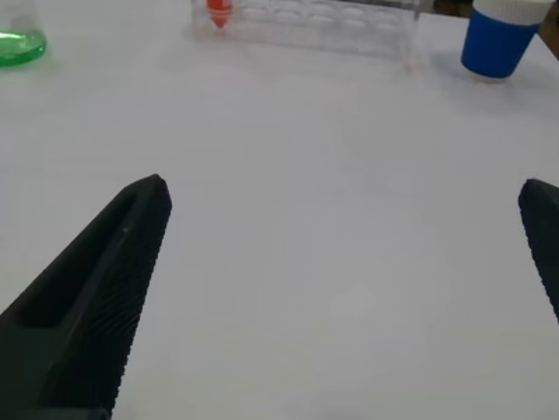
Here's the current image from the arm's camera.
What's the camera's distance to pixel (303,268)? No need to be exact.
29cm
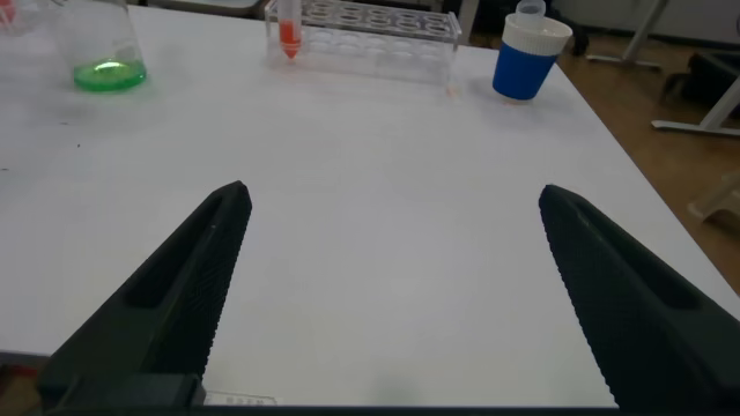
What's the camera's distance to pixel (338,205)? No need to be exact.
33cm
